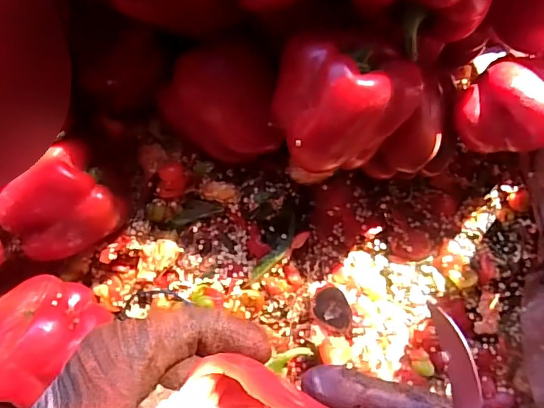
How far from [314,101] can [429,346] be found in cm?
25.6

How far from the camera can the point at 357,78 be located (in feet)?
0.987

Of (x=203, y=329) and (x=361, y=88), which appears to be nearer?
(x=203, y=329)

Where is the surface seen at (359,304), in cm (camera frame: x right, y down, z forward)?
(7.7, 8.8, 42.9)

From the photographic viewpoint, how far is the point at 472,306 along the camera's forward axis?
0.437 meters

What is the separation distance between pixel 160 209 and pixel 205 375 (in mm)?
223

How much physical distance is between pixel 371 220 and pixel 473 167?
4.16 inches

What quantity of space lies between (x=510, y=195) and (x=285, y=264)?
0.202 meters

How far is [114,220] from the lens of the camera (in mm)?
394

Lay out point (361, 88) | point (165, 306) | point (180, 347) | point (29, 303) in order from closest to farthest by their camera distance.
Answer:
point (180, 347) < point (361, 88) < point (29, 303) < point (165, 306)

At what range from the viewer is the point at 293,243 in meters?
0.420

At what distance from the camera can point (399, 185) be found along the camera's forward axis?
43.0 cm

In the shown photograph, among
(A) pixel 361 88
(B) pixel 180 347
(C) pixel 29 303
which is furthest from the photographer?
(C) pixel 29 303

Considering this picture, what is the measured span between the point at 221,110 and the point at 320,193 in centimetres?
11.1

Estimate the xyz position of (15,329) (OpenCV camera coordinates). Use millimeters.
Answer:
(-187, 92, 352)

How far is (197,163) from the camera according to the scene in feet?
1.368

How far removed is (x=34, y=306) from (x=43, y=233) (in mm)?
59

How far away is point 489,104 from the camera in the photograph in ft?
1.117

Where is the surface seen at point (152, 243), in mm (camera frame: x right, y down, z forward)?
(-104, 34, 424)

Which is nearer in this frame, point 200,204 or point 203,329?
point 203,329

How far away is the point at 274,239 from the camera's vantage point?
41.7 centimetres

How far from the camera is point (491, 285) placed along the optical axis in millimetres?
432
